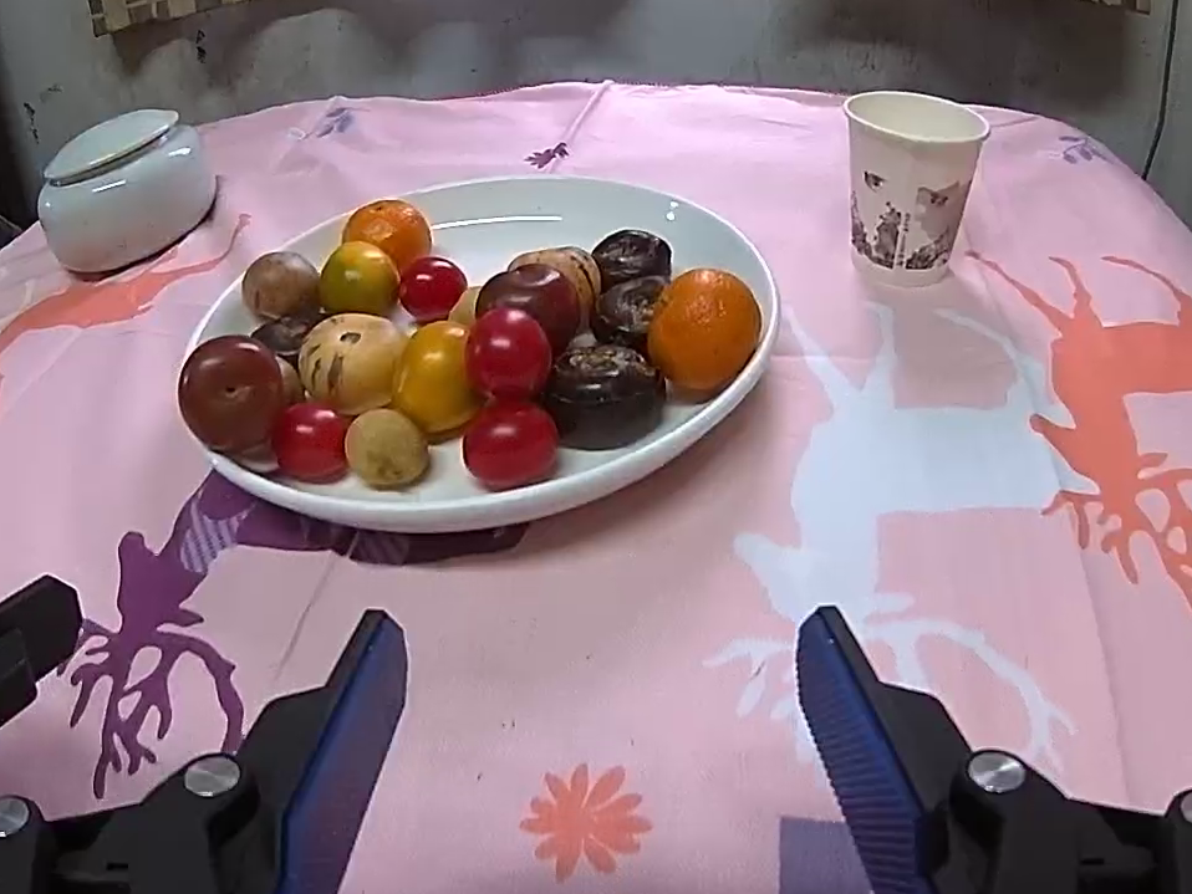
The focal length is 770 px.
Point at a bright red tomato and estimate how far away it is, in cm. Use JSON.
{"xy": [508, 354], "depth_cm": 25.2}
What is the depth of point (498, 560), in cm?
24.7
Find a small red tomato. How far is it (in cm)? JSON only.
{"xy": [508, 444], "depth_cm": 25.0}
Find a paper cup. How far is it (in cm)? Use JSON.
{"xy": [916, 147], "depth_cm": 30.1}
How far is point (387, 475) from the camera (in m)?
0.254
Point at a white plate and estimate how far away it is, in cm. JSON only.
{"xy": [480, 220], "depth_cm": 40.1}
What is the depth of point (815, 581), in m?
0.231
